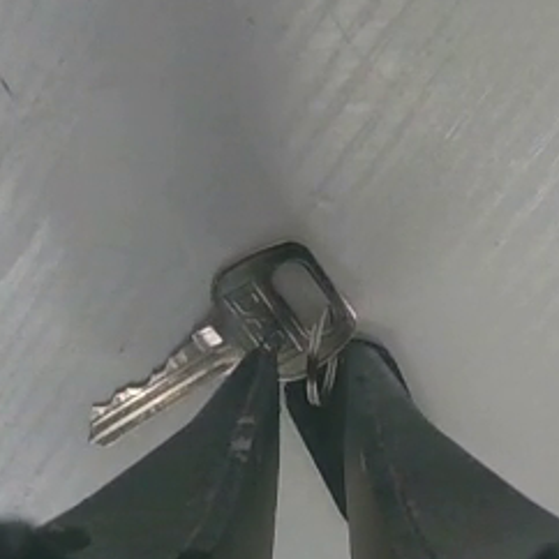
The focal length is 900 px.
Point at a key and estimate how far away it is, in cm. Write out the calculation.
Position in the image: (301, 317)
Endpoints: (93, 408), (333, 288)
Size in the image = sqrt((333 - 93)^2 + (408 - 288)^2) = 268 px
True size: about 4.8 cm
Depth = focal length * true size / size in the image = 900 * 4.8 / 268 = 16.1 cm
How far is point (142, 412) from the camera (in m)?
0.16
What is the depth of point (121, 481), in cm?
8.9
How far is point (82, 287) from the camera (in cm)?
15.1
